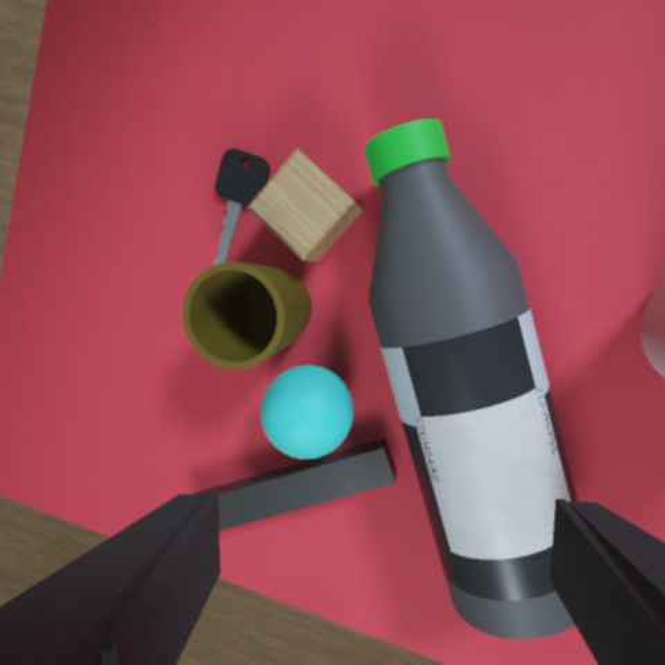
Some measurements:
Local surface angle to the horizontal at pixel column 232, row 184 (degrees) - 0°
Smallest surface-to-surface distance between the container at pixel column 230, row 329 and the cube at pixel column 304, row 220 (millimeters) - 10mm
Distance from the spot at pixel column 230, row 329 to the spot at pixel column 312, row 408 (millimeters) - 51mm
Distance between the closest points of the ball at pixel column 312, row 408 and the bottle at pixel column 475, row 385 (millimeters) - 20mm
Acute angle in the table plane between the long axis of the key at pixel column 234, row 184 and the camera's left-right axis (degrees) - 72°
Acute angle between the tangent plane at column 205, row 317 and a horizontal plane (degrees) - 89°
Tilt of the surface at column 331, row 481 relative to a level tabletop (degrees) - 0°
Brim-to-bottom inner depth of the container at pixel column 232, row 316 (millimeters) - 50mm
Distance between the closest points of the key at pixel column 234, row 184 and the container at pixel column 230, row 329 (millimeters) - 14mm
